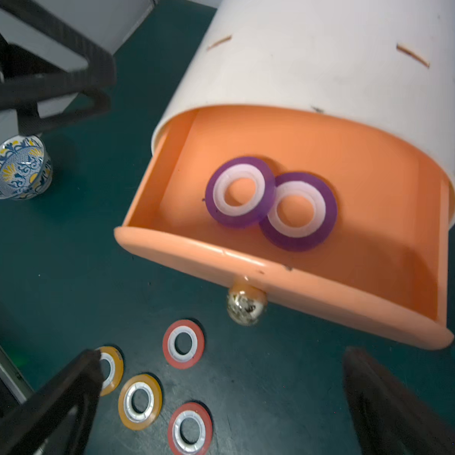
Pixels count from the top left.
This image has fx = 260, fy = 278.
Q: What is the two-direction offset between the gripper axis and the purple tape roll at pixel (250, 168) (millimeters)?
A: right: 22; up: 38
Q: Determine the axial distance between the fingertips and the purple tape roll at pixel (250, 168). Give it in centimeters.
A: 12.4
